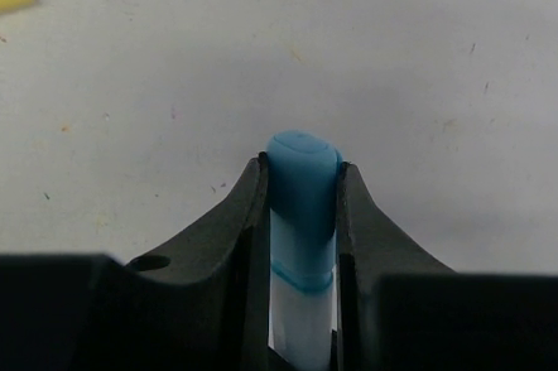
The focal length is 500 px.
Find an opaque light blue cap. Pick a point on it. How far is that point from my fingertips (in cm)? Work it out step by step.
Where the fingertips would meet: pixel (310, 173), depth ≈ 14.9 cm
Opaque light blue cap: pixel (302, 162), depth ≈ 13.2 cm
Ahead = object depth − fingertip depth = 13.2 − 14.9 = -1.7 cm
Right of the fingertips ≈ -0.2 cm
Down from the fingertips ≈ -0.5 cm
Total distance = √(ahead² + right² + down²) = √((-1.7)² + (-0.2)² + (-0.5)²) = 1.8 cm
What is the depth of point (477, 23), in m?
0.39
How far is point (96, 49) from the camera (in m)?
0.27
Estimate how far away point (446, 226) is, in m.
0.41
